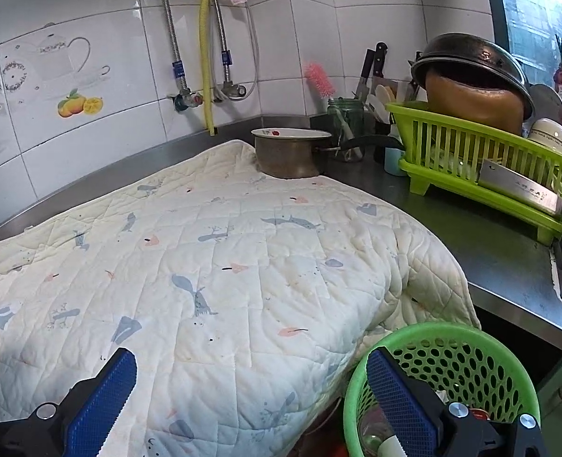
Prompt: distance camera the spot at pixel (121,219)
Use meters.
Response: 0.536 m

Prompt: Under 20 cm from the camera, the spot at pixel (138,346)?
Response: no

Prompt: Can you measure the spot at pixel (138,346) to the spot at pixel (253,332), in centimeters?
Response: 12.5 cm

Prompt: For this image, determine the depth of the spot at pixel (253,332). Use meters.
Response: 0.272 m

